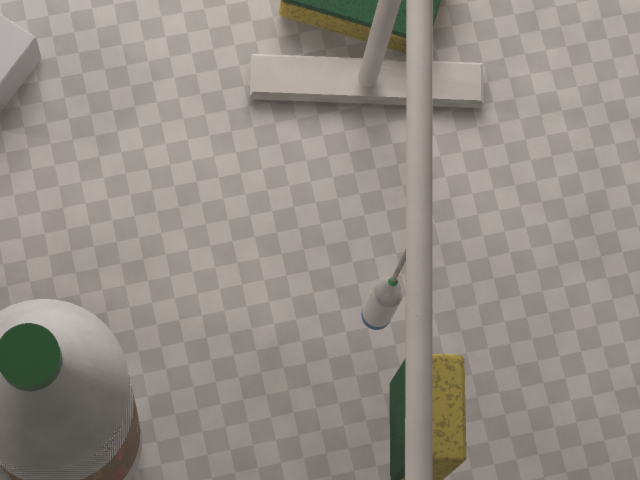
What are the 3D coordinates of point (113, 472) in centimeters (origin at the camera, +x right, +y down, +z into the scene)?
(-12.0, 13.6, 99.2)

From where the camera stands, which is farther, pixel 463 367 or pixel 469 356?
pixel 469 356

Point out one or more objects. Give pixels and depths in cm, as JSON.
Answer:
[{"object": "bottle", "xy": [64, 396], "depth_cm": 83.0}]

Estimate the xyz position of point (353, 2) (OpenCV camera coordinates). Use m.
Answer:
(0.023, -0.161, 1.153)

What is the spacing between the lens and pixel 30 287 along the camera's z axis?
1122 mm

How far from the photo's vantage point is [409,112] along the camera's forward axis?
2.816ft

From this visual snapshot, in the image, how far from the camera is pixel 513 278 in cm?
114.7

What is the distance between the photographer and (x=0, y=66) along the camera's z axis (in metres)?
1.116

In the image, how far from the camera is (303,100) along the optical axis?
116.5 cm

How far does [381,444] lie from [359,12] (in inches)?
11.44

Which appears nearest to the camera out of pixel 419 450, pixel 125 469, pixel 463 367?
pixel 419 450

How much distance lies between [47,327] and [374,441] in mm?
336

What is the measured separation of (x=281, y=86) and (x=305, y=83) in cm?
1.7

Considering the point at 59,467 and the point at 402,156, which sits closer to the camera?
the point at 59,467

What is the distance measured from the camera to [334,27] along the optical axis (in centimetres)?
117.2

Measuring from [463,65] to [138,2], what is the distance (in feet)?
0.751

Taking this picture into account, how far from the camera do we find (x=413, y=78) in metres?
0.861

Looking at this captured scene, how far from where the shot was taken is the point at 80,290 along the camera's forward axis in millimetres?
1124
